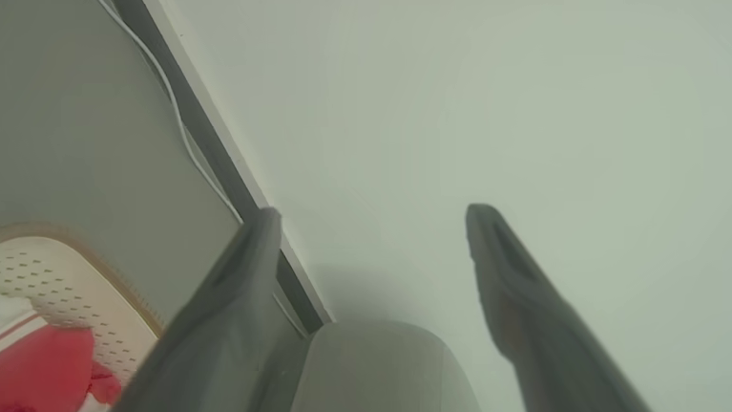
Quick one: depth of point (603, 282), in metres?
0.809 metres
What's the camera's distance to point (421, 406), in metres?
0.665 metres
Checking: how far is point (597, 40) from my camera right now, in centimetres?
58.5 centimetres
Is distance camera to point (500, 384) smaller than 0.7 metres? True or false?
false
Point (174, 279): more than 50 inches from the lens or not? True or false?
false
